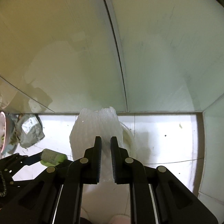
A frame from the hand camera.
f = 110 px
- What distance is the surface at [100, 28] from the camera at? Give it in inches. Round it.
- I'd say 4 in.
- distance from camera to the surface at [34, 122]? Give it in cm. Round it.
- I'd estimate 51 cm.
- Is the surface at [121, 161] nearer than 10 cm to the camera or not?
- yes
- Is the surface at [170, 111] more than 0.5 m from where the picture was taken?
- no
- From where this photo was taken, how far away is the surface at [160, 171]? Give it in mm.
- Its depth is about 59 mm.
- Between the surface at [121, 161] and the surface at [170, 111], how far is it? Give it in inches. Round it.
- About 14 in.
